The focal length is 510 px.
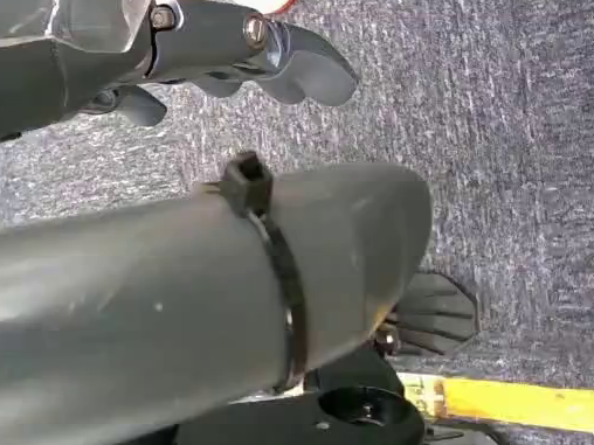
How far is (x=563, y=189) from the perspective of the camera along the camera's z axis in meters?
0.55

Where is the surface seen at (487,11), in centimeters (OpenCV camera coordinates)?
(19.9, -22.6, 57.5)

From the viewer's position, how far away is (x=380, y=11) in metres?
0.63

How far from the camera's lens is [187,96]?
2.491 feet

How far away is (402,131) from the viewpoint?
2.041ft

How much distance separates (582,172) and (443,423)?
0.31 meters

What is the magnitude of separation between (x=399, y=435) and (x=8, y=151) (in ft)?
3.26

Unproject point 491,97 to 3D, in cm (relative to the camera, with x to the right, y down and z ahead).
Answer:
(20.4, -13.3, 57.7)

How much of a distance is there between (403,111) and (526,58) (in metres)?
0.13

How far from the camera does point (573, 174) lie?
0.55 meters

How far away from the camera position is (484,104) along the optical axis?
580mm

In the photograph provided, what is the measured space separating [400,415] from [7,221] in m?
0.96

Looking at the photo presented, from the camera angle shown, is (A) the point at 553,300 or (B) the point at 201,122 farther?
(B) the point at 201,122

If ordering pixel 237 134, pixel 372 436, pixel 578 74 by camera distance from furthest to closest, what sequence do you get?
pixel 237 134
pixel 578 74
pixel 372 436

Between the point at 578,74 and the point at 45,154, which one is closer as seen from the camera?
the point at 578,74

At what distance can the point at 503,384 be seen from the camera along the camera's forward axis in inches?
22.93

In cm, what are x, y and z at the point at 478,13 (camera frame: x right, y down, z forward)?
(19.2, -22.5, 57.9)

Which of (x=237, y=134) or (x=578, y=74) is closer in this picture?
(x=578, y=74)

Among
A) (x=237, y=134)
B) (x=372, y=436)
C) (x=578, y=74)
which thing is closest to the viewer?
(x=372, y=436)

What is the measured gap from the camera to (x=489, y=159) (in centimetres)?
58.1

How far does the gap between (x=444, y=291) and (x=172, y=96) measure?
48.1cm

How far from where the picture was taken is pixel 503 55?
57.0 centimetres

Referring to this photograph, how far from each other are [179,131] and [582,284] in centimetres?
54.8
